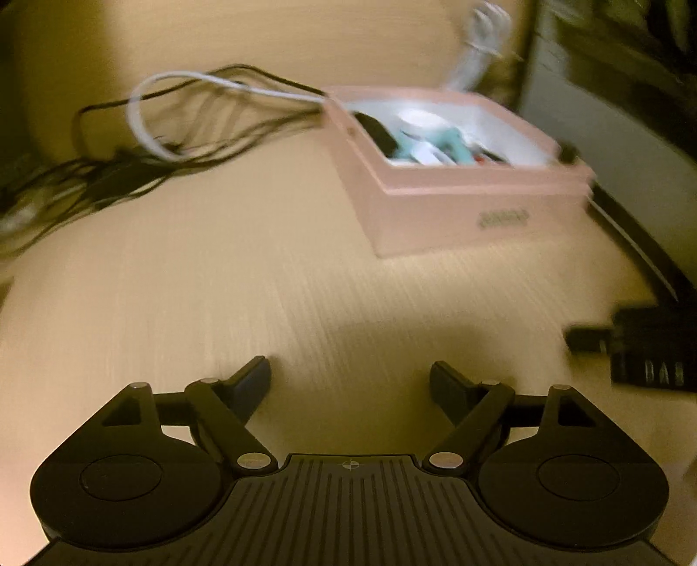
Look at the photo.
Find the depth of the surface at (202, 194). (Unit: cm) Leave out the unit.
27.9
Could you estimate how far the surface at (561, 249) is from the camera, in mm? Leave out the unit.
243
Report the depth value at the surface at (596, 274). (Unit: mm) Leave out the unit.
226
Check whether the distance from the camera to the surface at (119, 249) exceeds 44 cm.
no
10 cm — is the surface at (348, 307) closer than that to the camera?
no
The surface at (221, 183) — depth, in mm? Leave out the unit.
291
